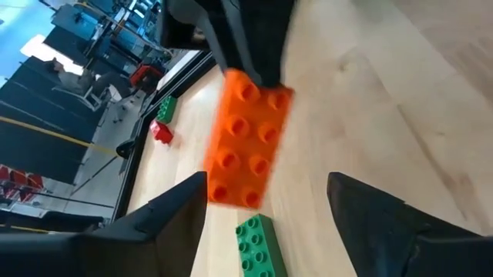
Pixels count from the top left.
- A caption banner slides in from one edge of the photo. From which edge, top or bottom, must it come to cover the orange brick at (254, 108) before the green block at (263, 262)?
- Top
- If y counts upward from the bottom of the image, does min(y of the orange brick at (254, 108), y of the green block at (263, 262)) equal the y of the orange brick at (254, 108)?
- No
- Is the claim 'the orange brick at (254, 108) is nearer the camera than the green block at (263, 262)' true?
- Yes
